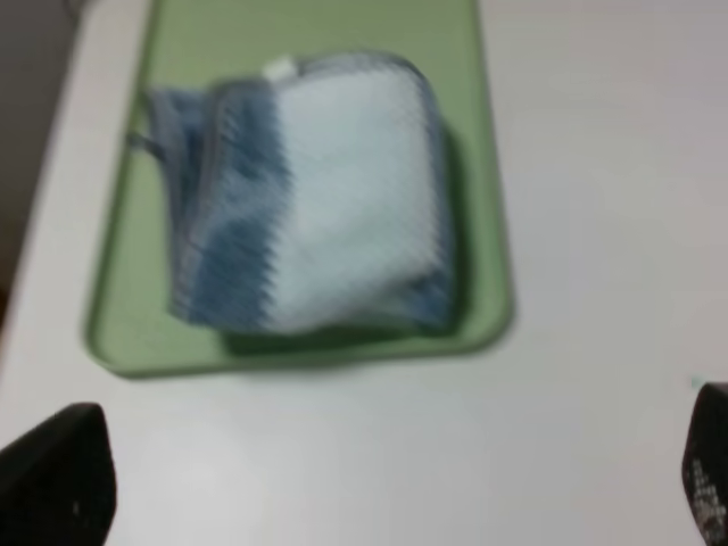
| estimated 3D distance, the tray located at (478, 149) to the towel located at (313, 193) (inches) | 5.6 |
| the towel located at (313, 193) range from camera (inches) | 15.3 |
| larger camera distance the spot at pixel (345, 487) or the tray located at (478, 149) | tray located at (478, 149) |
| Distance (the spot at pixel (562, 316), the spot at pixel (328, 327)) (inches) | 5.6 |
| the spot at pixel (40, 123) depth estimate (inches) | 32.9 |
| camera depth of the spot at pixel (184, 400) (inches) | 17.0 |
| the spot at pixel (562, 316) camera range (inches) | 16.3 |
